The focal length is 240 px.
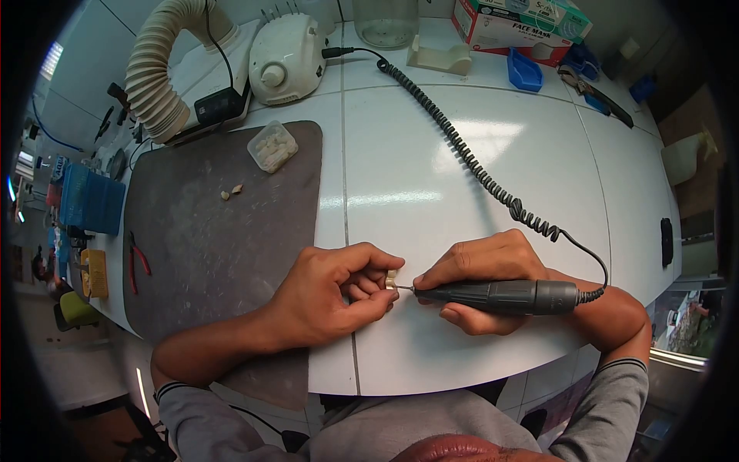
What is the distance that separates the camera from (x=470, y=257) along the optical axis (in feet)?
0.559

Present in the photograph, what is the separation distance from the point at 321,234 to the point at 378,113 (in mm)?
168

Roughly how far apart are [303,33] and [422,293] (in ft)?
1.133

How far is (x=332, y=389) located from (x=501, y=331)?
21.3 centimetres

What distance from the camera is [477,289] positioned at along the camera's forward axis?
169 mm

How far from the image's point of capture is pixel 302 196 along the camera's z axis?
269 mm

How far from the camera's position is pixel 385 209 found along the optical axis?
10.34 inches

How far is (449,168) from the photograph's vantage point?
25.9cm

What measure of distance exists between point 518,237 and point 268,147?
0.298 meters

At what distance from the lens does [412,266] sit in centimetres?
24.7

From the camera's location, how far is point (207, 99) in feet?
0.776

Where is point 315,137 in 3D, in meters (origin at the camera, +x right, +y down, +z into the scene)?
(-0.072, -0.108, 0.276)

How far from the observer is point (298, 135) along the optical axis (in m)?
0.280

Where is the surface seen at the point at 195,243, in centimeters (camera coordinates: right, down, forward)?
(-25.7, 2.8, 27.3)

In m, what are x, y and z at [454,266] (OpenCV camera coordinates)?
(0.064, 0.034, 0.175)

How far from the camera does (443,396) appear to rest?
301 millimetres

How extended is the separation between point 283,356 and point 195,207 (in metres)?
0.245
